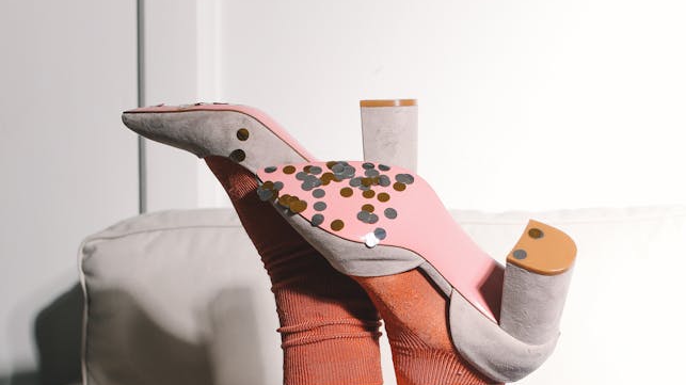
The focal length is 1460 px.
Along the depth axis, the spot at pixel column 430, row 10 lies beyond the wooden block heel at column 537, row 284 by 2.3 ft.
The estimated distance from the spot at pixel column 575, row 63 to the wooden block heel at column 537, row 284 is 2.4 ft.
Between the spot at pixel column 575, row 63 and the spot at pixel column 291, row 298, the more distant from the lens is the spot at pixel column 575, row 63.
